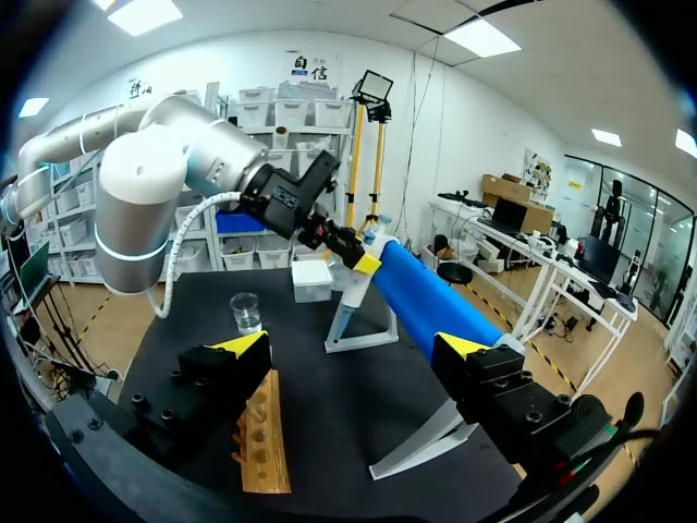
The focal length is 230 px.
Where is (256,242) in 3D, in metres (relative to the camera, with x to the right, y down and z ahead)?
(-0.911, -0.120, 2.026)

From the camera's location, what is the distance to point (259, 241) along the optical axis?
2.048 metres

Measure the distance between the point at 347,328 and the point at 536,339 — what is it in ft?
6.355

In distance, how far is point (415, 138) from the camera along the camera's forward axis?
2347mm

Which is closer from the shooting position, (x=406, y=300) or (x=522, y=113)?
(x=406, y=300)

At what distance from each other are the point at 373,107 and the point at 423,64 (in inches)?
46.58

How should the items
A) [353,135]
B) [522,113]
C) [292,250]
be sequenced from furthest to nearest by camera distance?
[522,113], [292,250], [353,135]

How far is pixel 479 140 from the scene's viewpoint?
256.2cm

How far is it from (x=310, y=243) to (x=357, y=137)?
160.9cm

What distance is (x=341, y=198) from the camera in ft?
7.512

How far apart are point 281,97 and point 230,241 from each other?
1.512 m

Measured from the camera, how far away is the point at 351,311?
35.5cm

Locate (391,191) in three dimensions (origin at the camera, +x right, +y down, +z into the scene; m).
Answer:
(0.431, -0.724, 2.513)

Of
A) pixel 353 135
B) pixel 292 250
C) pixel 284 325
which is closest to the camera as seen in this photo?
pixel 284 325

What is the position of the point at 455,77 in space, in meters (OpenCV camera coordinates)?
(1.336, -2.313, 2.109)

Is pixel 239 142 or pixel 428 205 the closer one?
pixel 239 142

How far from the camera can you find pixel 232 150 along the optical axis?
21.1 cm

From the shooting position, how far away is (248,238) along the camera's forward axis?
2.031 metres

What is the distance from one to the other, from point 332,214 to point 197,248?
4.674 feet

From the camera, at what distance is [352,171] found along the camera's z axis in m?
1.713

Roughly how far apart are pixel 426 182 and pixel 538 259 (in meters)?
1.714

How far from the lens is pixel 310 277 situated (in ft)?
2.008

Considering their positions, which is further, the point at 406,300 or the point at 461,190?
the point at 461,190
